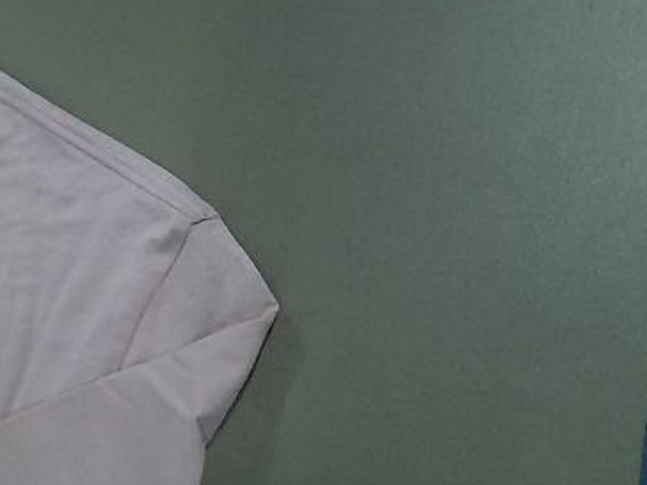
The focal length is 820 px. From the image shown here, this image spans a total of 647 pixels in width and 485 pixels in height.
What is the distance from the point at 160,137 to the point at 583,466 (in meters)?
0.218

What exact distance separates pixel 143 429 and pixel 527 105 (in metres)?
0.200

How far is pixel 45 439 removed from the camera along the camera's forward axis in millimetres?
326

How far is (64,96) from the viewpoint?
0.372 metres

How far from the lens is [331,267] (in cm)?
33.1

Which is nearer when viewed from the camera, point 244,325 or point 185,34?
point 244,325

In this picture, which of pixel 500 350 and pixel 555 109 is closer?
pixel 500 350

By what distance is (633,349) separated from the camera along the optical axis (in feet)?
0.991

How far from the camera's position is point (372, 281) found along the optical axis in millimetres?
326

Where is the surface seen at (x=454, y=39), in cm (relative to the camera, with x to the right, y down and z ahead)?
(5.6, -8.6, 35.1)

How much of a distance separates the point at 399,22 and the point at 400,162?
0.064 meters

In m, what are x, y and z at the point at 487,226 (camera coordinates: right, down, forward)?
(0.066, -0.006, 0.325)

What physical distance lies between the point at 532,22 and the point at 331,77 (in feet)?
0.289

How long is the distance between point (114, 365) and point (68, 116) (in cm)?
11.1

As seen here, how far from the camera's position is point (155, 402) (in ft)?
1.058

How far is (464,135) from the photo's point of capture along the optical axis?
0.338 meters

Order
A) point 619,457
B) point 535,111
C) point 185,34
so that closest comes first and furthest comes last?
point 619,457
point 535,111
point 185,34

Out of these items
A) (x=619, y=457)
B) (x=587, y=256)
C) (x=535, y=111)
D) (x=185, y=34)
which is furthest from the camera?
(x=185, y=34)

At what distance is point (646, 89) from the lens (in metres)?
0.331

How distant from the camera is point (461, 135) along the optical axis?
13.30 inches

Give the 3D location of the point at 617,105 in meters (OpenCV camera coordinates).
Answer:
(0.120, -0.056, 0.331)

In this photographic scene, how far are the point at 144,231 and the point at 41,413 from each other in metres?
0.082

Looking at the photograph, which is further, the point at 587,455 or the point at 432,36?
the point at 432,36
